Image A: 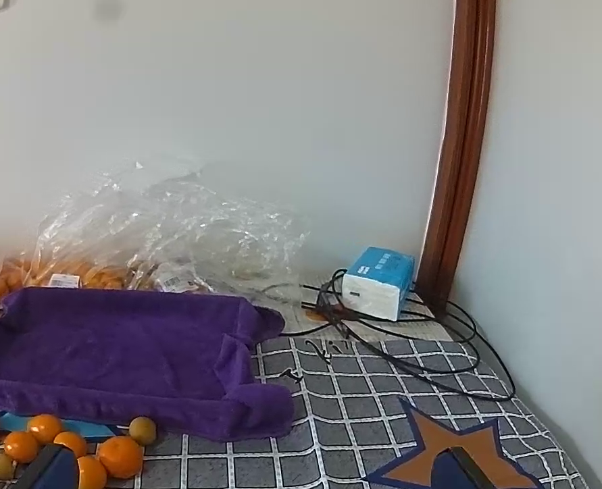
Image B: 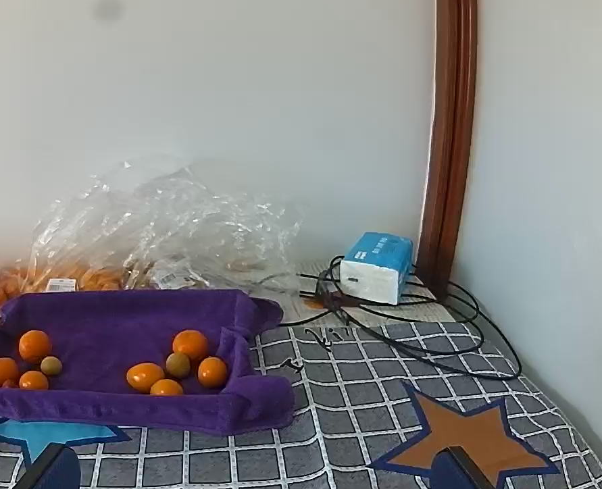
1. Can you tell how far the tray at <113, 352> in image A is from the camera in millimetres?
451
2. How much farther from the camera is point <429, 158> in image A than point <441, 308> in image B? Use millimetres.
108
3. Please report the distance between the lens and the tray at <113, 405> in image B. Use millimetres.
345
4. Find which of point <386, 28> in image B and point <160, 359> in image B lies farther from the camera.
point <386, 28> in image B
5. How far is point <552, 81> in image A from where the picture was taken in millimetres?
483
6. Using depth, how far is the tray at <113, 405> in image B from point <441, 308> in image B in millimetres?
486
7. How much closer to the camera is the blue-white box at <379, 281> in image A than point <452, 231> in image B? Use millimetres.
131
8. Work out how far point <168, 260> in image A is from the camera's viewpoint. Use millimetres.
596
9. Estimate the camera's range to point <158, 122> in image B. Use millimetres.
610
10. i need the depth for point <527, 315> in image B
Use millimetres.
539
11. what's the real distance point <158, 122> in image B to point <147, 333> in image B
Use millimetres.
333
